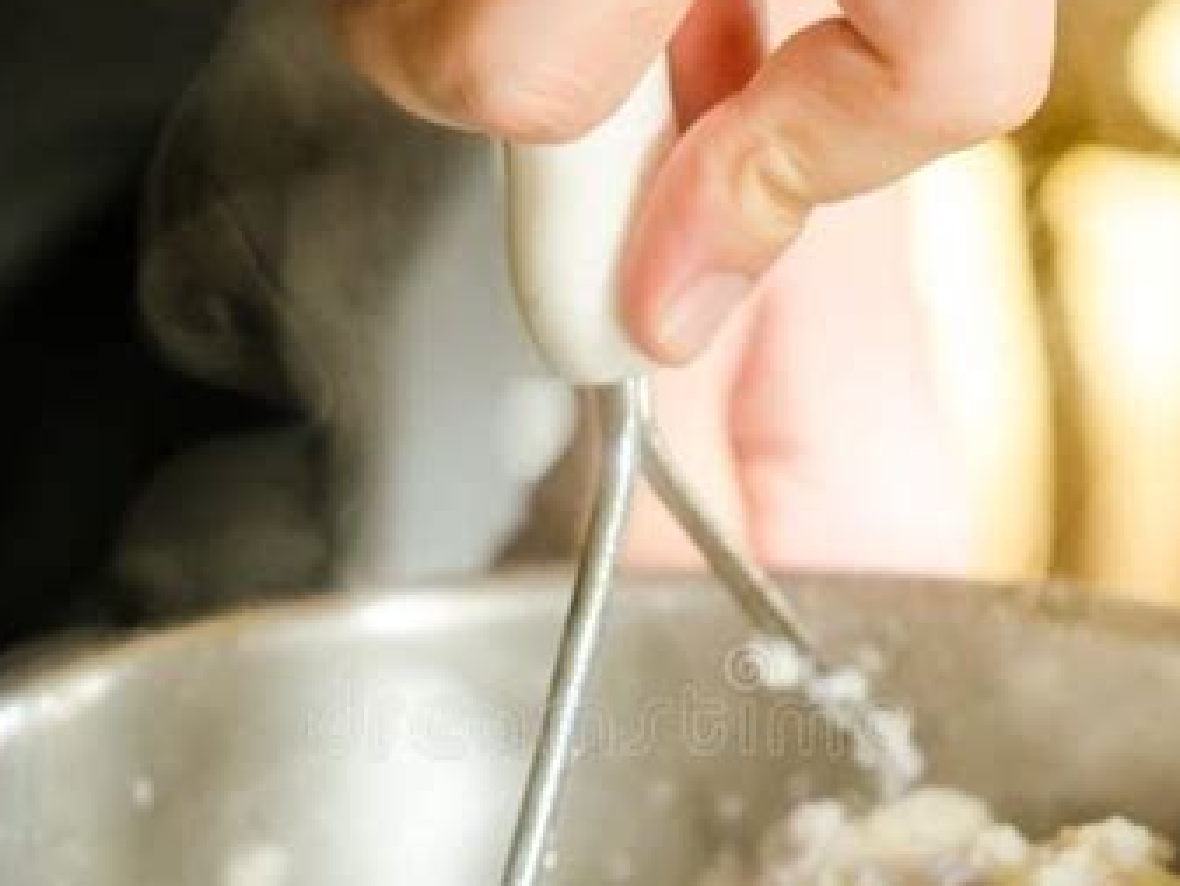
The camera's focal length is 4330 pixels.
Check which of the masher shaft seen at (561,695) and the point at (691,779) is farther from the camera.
the point at (691,779)

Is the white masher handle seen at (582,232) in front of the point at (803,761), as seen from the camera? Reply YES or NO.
YES

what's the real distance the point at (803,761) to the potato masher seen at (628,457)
9.4 centimeters

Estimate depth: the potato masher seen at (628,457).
55.3 centimeters

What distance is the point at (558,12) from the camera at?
48.1 centimeters

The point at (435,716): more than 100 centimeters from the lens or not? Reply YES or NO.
NO

